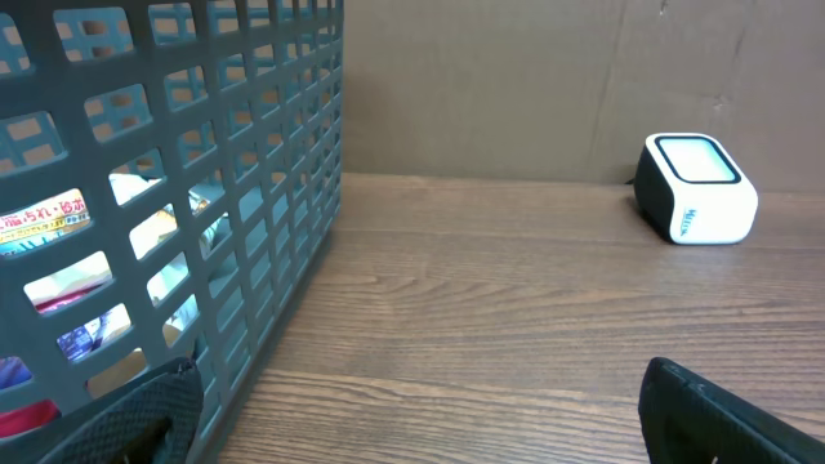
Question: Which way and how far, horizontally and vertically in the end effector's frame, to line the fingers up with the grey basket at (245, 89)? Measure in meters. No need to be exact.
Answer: 0.08 meters left; 0.05 meters up.

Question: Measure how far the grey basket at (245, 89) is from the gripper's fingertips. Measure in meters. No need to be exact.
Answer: ~0.16 meters.

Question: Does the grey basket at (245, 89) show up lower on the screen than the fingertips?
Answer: No.

